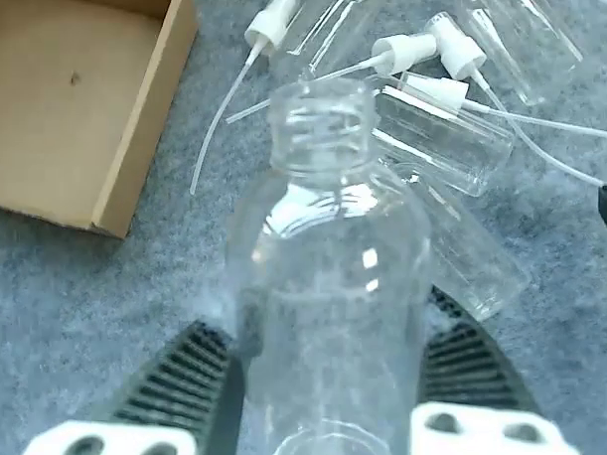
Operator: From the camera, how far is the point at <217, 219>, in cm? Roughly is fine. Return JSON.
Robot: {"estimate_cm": 28}
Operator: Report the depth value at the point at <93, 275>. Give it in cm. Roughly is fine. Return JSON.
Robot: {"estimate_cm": 28}
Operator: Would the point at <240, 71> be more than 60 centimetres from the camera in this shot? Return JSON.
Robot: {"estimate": false}
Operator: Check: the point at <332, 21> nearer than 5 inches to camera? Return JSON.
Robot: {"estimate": false}
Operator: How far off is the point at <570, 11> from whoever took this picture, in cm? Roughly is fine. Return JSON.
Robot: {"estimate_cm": 30}
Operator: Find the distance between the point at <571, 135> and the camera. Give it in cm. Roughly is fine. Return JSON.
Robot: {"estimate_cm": 28}
